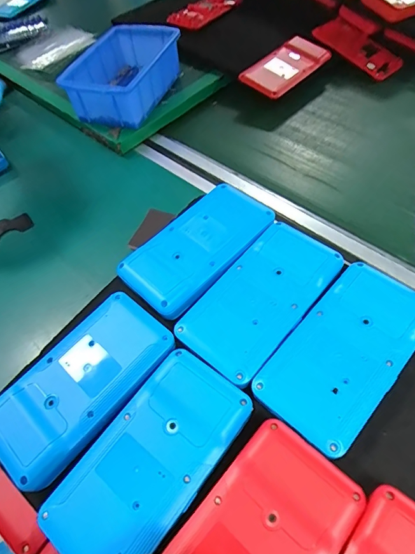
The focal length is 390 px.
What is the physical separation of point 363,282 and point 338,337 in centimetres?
4.4

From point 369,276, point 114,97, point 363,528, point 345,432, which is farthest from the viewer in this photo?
point 114,97

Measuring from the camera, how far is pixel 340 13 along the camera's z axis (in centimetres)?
54.0

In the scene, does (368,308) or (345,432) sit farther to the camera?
(368,308)

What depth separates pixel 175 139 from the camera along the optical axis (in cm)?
46.9

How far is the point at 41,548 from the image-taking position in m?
0.225

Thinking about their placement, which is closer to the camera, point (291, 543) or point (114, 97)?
point (291, 543)

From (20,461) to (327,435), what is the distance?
0.570 ft

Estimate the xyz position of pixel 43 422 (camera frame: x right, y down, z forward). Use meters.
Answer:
(-0.099, 0.088, 0.235)

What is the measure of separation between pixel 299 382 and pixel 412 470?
74 mm

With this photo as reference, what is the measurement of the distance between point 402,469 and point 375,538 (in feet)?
0.146

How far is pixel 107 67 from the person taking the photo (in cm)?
48.8

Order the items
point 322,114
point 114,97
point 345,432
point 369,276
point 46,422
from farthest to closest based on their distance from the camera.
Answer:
point 322,114, point 114,97, point 369,276, point 46,422, point 345,432

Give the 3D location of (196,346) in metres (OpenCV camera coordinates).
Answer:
(-0.007, 0.045, 0.253)

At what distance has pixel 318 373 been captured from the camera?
9.08 inches

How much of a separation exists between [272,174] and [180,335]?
242 millimetres

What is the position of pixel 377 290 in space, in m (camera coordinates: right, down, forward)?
(0.112, 0.009, 0.254)

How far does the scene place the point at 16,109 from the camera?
563mm

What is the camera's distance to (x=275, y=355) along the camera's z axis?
242 mm

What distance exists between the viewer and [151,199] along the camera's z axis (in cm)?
45.1

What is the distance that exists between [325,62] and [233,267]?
1.227 ft

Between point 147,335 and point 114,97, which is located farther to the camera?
point 114,97

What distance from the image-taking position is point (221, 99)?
0.499 m
